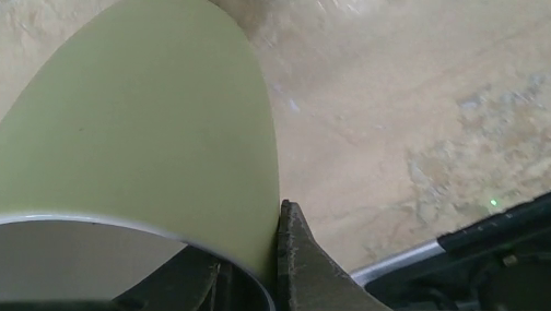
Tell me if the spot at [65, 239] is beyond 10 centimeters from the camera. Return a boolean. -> True
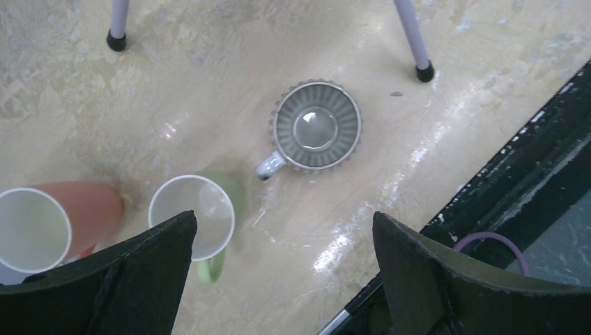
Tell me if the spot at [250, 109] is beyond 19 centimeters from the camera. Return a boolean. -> True
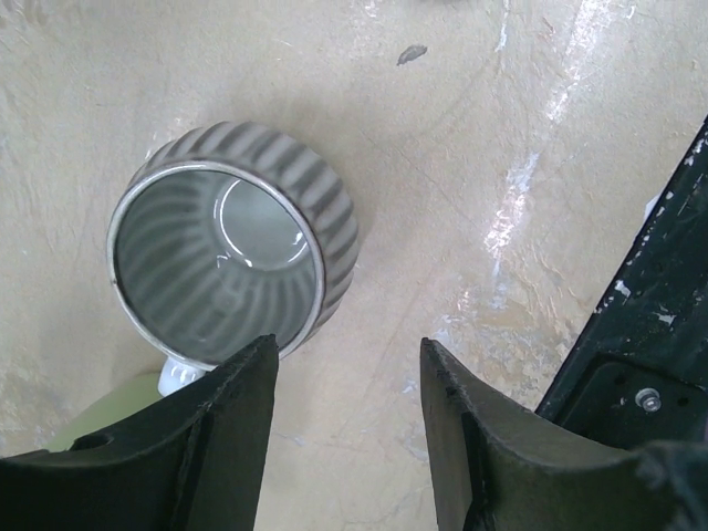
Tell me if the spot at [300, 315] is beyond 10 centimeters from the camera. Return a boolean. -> True
